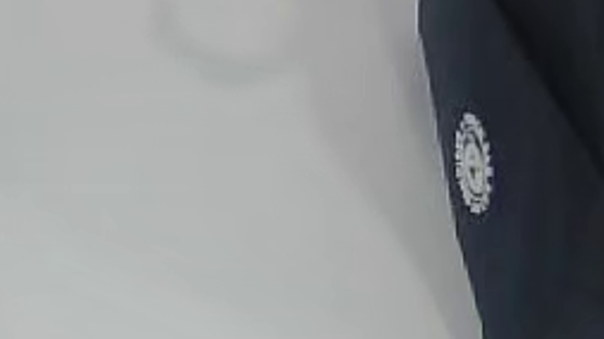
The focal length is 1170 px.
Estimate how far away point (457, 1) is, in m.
0.395
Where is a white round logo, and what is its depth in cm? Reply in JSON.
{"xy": [473, 149], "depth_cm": 38.9}
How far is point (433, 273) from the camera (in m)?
0.451
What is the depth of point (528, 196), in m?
0.353
